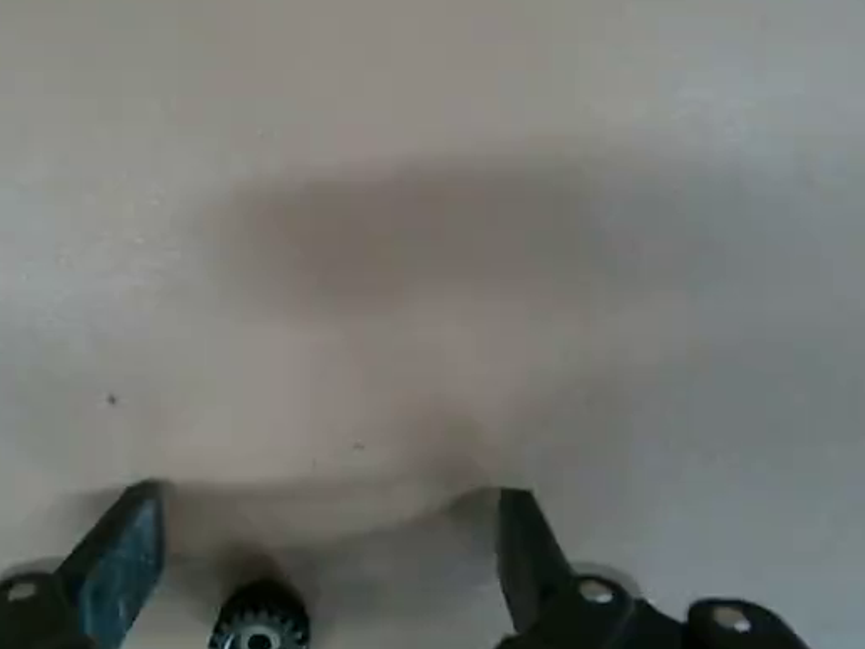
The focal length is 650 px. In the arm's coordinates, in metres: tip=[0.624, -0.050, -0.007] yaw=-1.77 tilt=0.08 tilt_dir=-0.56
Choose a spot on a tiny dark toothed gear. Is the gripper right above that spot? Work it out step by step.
Tiny dark toothed gear: at (260, 638)
Where the gripper would land: (335, 505)
Error right in the picture: about -0.017 m
Error up in the picture: about -0.027 m
Picture right, in the arm's axes = (cos(yaw), sin(yaw)) = (cos(-1.77), sin(-1.77)) = (-0.198, -0.980)
Picture up, in the arm's axes = (-sin(yaw), cos(yaw)) = (0.980, -0.198)
Move = error right * picture right + error up * picture up = -0.017 * (-0.198, -0.980) + (-0.027) * (0.980, -0.198) = (-0.023, 0.022) m
Target = tip + move = (0.624, -0.050) + (-0.023, 0.022) = (0.601, -0.028) m
Distance to move = sqrt((-0.023)^2 + 0.022^2) = 0.032 m
Lined up (within 0.02 m)? 0.032 >= 0.02, so no
